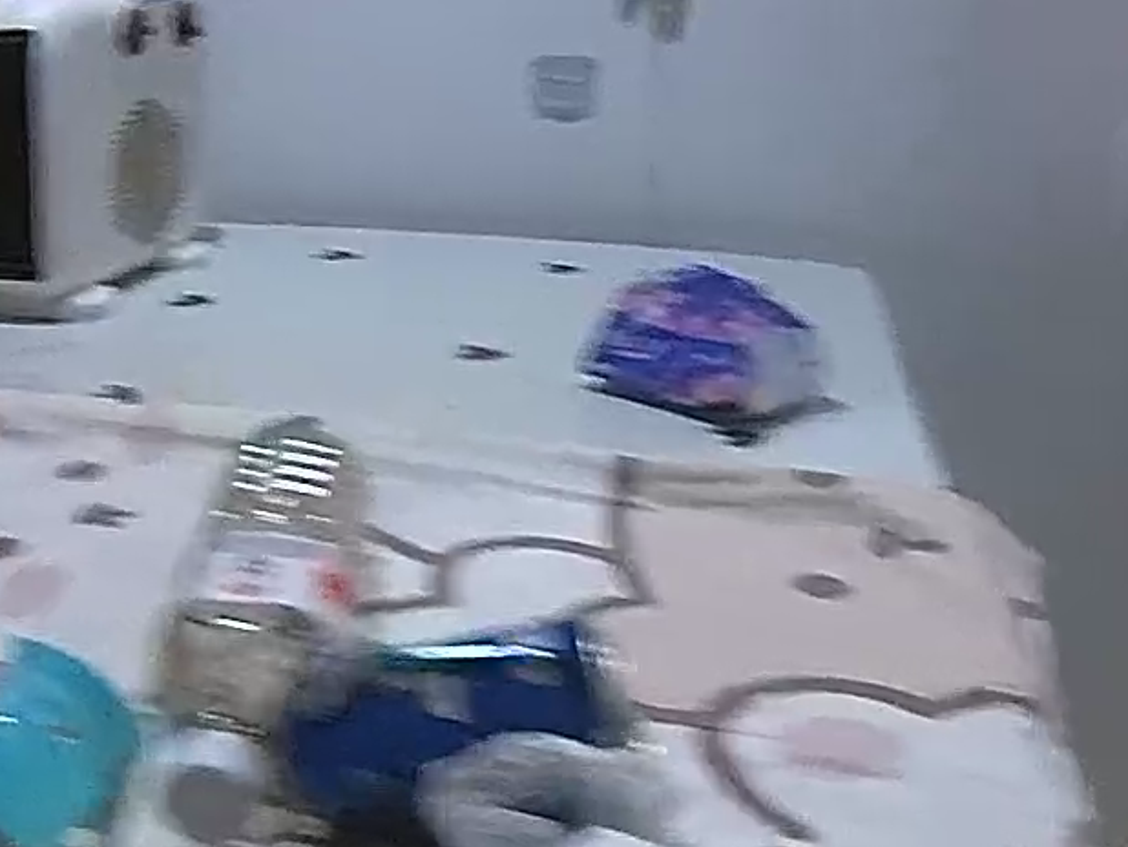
Q: Wedging a spacer between the purple packet at (701, 345) and the blue wrapper, should it be placed just left or right of the blue wrapper in the image?
A: right
Q: If you spun the picture half a turn, which of the blue wrapper or the purple packet at (701, 345) would sit lower in the frame?
A: the purple packet
Q: From the camera's view, can you rule out the purple packet at (701, 345) being to the right of the blue wrapper?
A: no
